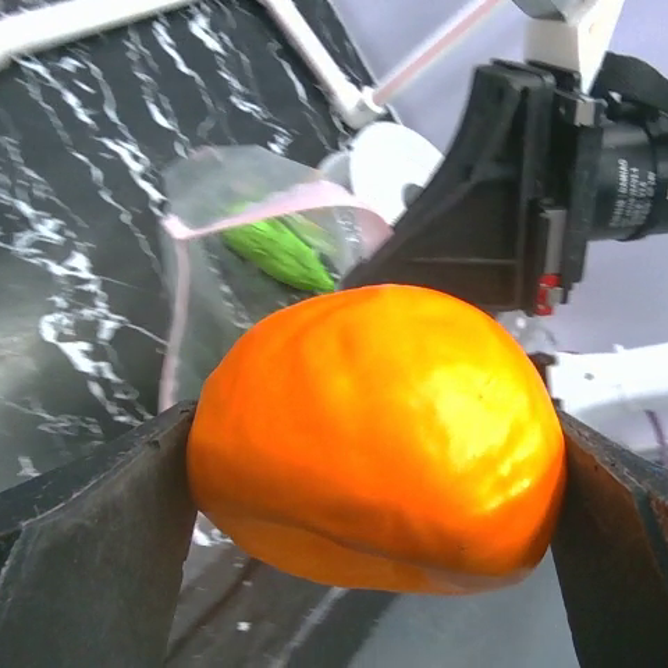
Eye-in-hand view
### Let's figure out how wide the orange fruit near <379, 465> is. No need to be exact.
Approx. 7 cm

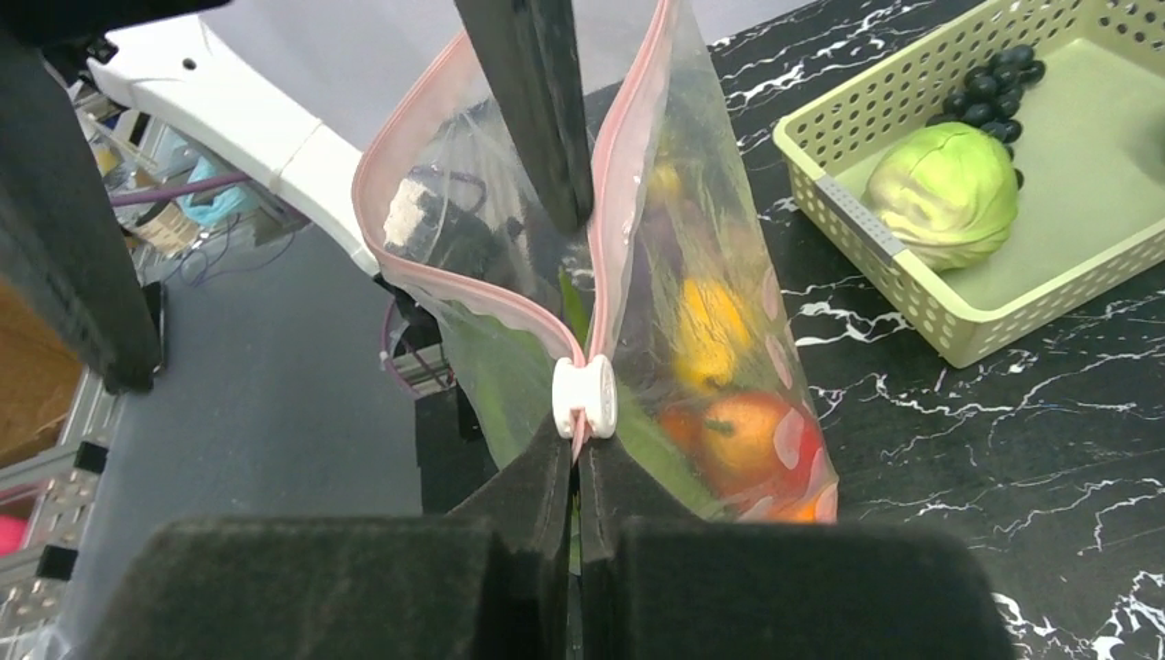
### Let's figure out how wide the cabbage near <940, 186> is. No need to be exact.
Approx. 9 cm

